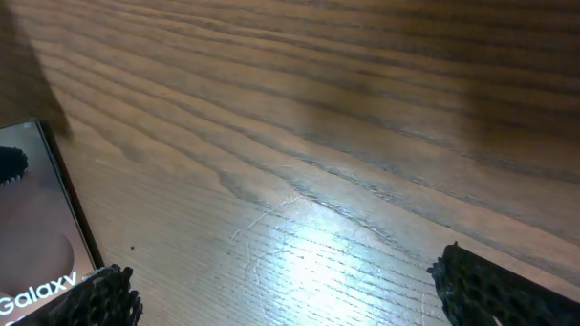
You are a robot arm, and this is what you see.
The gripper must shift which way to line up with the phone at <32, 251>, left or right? Left.
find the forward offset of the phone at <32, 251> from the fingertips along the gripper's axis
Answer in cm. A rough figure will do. 11 centimetres.
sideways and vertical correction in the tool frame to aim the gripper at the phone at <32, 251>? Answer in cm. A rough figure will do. Left: 18 centimetres, then down: 8 centimetres.
